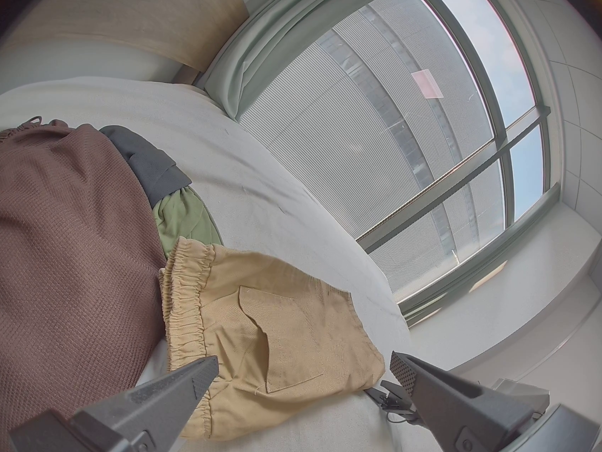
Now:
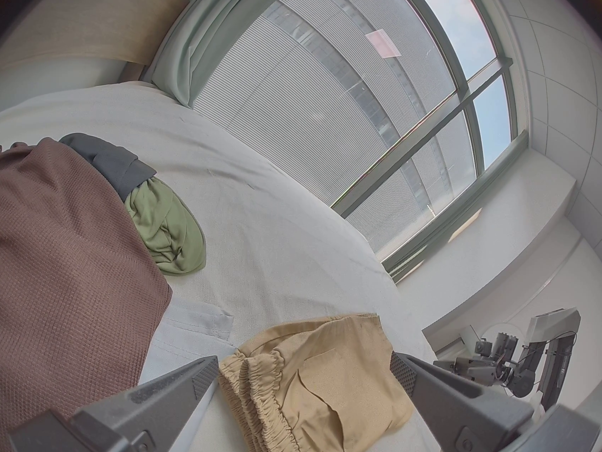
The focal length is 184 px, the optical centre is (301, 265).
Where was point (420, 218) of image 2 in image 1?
[444, 264]
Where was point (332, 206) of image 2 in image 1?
[357, 240]
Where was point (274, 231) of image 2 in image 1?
[297, 260]
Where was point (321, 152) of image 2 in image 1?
[355, 185]
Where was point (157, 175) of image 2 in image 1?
[192, 185]
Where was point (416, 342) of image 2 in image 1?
hidden
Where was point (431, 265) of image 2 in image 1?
[448, 313]
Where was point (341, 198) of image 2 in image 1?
[368, 233]
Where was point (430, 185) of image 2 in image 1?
[457, 230]
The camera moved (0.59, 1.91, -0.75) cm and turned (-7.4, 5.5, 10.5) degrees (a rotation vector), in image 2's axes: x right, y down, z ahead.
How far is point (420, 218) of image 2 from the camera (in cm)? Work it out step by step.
Same point in image 1: (444, 264)
Lens distortion: too large to triangulate
Depth ≈ 180.0 cm
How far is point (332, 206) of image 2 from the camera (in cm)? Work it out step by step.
Same point in image 1: (357, 240)
Lens distortion: small
Without the rotation = (357, 240) rotated by (7.4, -5.5, -10.5) degrees = (332, 208)
Shift in y = 208 − 206 = 2 px, too small to triangulate
Depth ≈ 154.6 cm
